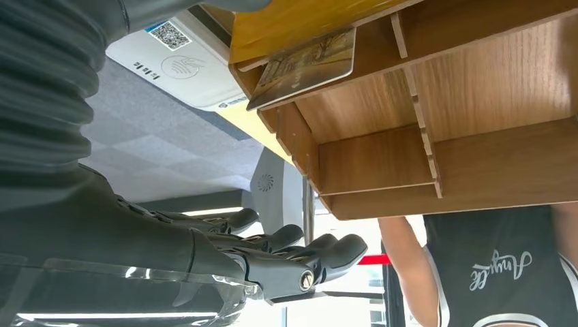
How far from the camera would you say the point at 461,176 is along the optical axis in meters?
0.229

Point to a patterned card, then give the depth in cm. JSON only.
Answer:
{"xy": [306, 65], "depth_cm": 14.1}

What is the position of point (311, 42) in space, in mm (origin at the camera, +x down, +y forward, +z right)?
(-67, 157, 12)

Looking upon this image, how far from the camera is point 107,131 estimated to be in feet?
7.076

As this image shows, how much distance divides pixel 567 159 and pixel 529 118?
1.44 inches

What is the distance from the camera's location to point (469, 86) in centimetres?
20.6

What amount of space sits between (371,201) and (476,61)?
13.1 centimetres

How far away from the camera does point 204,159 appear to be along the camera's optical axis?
8.747 ft

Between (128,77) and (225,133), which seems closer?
(128,77)

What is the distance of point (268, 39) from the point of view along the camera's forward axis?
0.558 ft

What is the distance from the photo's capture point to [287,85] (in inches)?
5.32

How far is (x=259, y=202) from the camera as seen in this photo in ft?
4.742

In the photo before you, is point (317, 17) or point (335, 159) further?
point (335, 159)

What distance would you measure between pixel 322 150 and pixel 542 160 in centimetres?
16.4

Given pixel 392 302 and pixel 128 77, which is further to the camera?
pixel 392 302

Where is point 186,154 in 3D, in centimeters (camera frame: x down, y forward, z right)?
(-11.6, 255.3, -88.5)

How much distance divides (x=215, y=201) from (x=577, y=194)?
3.715 meters

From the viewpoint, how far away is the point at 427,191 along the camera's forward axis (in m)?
0.237
